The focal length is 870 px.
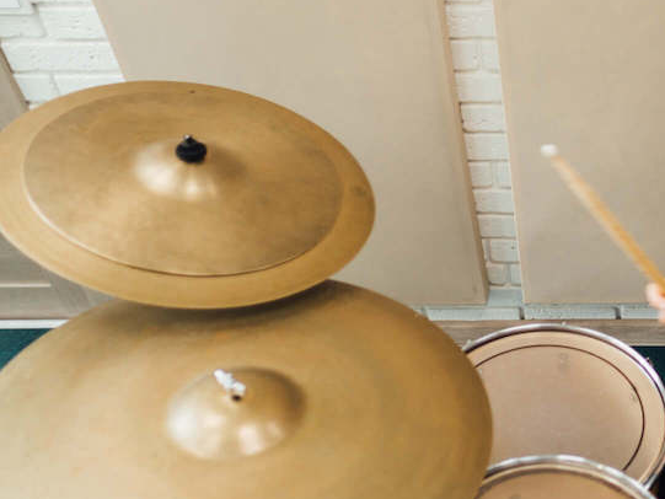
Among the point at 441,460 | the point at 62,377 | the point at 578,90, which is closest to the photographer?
the point at 441,460

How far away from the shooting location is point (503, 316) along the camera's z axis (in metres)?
2.34

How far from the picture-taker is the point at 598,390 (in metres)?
1.32

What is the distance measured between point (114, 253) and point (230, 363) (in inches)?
7.0

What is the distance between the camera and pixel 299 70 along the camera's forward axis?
2.00 m

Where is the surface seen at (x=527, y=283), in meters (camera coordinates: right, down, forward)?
(0.51, 0.09, 2.20)

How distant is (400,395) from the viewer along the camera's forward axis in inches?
38.9

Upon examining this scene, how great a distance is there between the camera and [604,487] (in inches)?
40.9

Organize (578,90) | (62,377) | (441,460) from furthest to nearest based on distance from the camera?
1. (578,90)
2. (62,377)
3. (441,460)

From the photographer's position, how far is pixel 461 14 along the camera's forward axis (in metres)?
1.89

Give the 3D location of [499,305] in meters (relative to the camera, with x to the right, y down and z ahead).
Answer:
(0.46, 0.15, 2.33)

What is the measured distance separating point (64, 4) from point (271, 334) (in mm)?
1303

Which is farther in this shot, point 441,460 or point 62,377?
point 62,377

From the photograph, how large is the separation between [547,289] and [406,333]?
1.22 m

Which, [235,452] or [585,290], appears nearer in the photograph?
[235,452]

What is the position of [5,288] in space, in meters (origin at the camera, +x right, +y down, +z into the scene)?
(-0.90, 0.13, 2.71)

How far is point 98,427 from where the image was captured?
1.01 meters

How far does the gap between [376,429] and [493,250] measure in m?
1.37

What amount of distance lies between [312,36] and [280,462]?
123 centimetres

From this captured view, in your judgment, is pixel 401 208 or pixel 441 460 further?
pixel 401 208

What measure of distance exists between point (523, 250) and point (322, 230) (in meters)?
1.14

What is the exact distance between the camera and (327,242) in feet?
3.64

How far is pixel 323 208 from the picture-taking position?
3.74 ft
